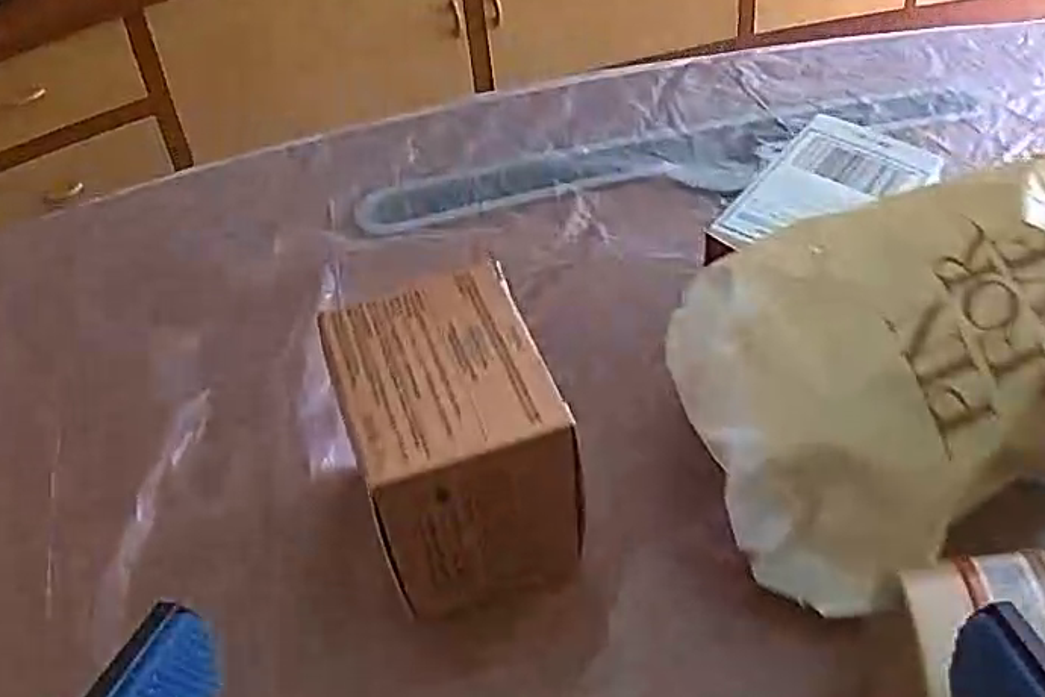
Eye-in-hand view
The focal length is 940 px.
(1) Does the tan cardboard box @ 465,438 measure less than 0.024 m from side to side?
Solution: Nope
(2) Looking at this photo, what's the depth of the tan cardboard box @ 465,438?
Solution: I'd say 18.5 cm.
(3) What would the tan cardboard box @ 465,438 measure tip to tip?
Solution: About 7.5 cm.
